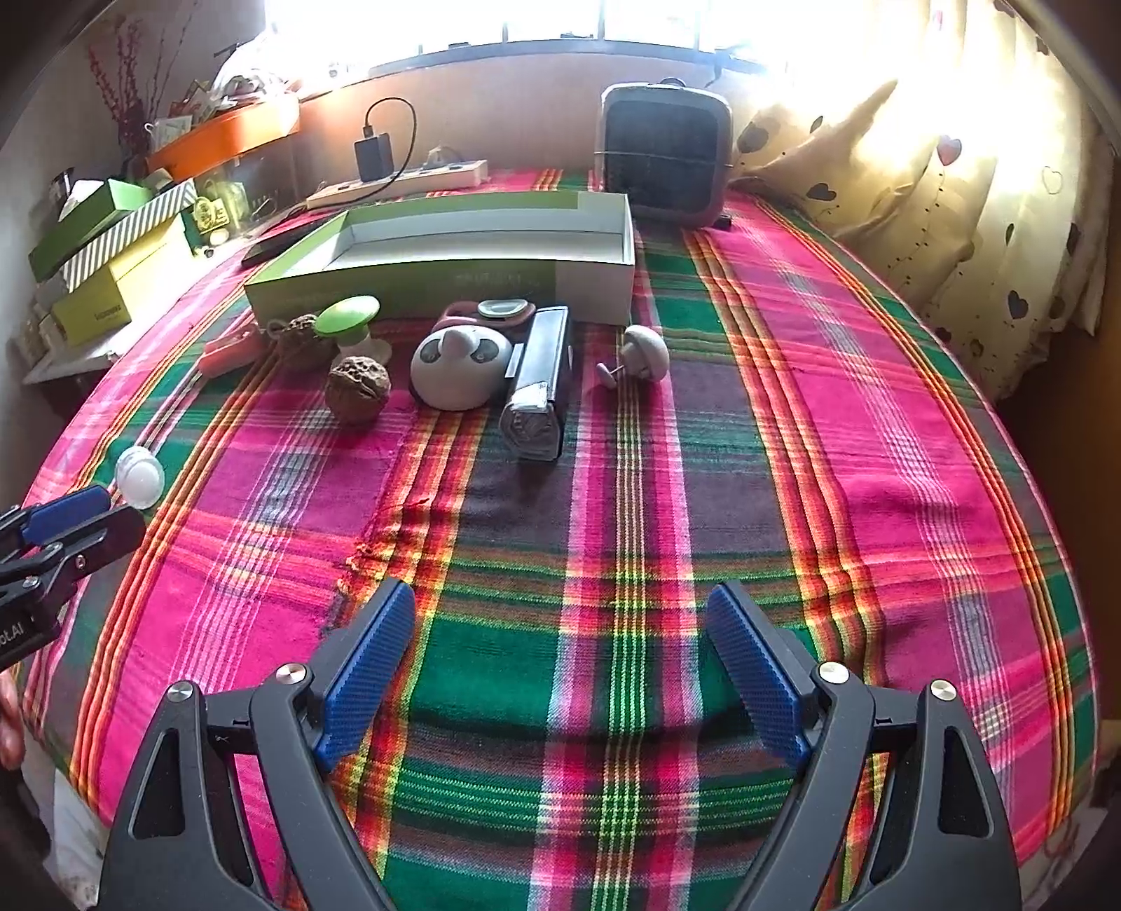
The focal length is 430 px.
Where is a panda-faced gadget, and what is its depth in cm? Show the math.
Pixel: (459, 365)
Opposite edges: (461, 324), (461, 411)
Size in pixels = 411 - 324 = 87 px
True size ≈ 3.6 cm
Distance from the camera = focal length × true size / size in pixels = 430 × 3.6 / 87 = 17.8 cm
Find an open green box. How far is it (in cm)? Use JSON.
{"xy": [449, 260], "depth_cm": 19.1}
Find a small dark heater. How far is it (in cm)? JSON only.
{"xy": [664, 153], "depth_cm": 27.8}
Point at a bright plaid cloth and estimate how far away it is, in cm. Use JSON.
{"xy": [806, 435], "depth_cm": 16.4}
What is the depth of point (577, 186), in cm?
43.4
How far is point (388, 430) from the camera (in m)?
0.17
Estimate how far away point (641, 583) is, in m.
0.12
